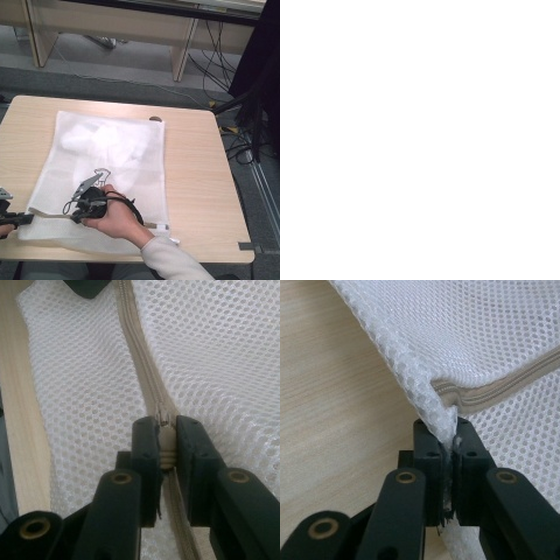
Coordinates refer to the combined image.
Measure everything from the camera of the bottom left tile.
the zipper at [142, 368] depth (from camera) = 14.4 cm
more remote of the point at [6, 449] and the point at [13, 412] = the point at [6, 449]
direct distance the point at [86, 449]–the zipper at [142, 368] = 5.5 cm
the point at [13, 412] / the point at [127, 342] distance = 9.2 cm
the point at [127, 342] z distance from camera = 15.4 cm
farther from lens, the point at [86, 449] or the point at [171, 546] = the point at [86, 449]
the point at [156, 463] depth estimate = 7.1 cm
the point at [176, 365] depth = 14.7 cm
